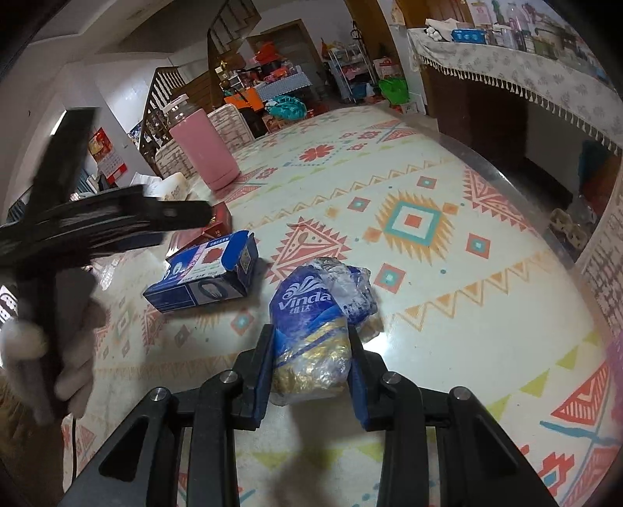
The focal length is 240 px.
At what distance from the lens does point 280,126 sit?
209.8 centimetres

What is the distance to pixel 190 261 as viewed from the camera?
20.5 centimetres

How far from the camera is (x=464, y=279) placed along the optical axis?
0.13 m

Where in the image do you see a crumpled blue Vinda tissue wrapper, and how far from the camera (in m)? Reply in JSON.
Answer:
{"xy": [311, 319], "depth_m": 0.106}

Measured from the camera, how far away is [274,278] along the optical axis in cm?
19.3

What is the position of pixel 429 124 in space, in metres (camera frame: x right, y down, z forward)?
(1.229, -1.458, 1.851)

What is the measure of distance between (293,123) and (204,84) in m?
2.18

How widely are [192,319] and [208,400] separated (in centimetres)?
16.1

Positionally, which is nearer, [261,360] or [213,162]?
[261,360]

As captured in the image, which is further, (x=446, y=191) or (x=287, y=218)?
(x=287, y=218)

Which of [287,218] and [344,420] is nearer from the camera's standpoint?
[344,420]

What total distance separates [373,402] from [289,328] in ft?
0.17

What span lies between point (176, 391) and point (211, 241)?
5.42 inches

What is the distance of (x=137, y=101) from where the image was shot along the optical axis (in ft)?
9.86

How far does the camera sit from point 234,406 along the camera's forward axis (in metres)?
0.07

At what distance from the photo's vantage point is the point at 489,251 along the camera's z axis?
0.13 m

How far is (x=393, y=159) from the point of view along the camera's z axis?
0.24 metres

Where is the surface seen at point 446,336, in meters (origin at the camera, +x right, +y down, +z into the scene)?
(0.077, 0.037, 0.114)
